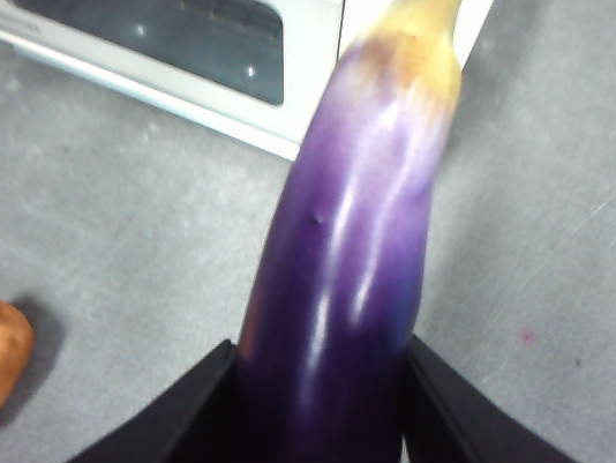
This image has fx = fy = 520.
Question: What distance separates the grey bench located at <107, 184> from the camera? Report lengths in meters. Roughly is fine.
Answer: 0.40

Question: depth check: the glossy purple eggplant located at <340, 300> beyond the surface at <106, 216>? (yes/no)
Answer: no

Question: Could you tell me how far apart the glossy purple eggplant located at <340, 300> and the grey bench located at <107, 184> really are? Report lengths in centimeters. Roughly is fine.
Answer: 36

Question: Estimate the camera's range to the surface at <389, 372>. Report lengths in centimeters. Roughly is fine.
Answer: 9

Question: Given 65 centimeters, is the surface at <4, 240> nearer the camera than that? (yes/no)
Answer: yes

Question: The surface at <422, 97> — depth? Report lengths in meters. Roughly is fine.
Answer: 0.09

